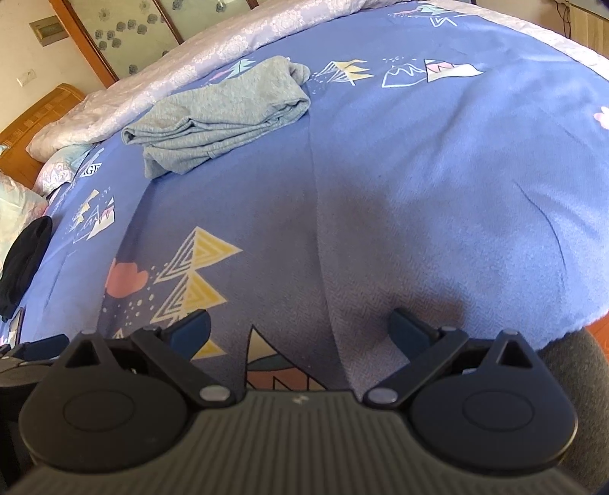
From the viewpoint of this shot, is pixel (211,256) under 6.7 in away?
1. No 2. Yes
1
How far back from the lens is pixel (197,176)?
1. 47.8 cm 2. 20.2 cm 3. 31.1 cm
3
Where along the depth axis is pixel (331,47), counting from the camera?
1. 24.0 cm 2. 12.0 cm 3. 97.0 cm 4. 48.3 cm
4
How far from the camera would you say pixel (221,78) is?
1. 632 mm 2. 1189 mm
1
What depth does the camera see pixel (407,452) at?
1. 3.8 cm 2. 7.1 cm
1
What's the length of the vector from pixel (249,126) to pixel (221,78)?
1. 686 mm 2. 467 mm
2
